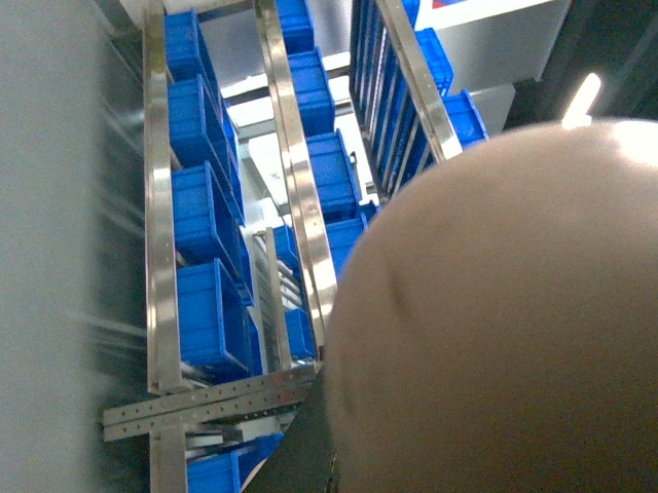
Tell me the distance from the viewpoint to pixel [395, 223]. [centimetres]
It's roughly 7.0 cm from the lens.

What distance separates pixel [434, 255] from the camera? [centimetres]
I'd estimate 6.1 cm.

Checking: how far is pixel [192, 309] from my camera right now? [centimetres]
About 146.5 cm from the camera.

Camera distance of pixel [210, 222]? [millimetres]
Depth: 1594 mm.

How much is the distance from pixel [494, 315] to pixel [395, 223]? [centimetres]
Roughly 2.3 cm.

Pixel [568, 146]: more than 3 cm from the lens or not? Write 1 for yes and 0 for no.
1

